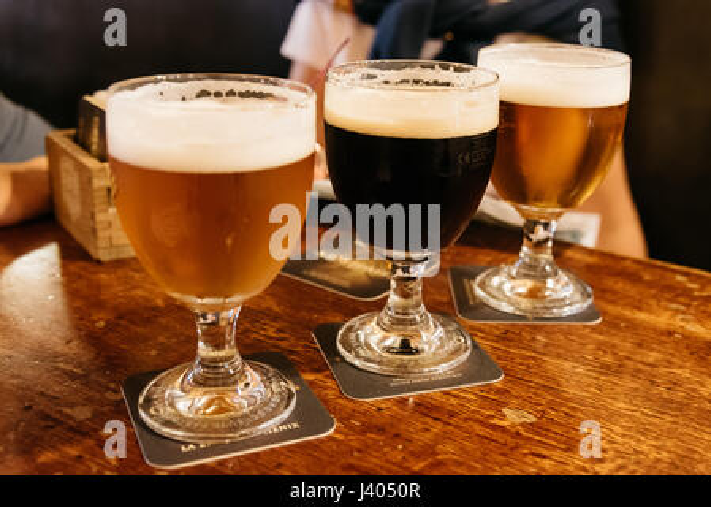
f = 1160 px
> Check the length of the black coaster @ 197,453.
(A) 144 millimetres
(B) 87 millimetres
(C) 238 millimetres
(B) 87 millimetres
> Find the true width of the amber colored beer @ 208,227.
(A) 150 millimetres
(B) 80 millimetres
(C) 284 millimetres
(B) 80 millimetres
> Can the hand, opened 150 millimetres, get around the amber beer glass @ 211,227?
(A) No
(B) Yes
(B) Yes
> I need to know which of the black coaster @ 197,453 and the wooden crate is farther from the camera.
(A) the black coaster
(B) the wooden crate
(B) the wooden crate
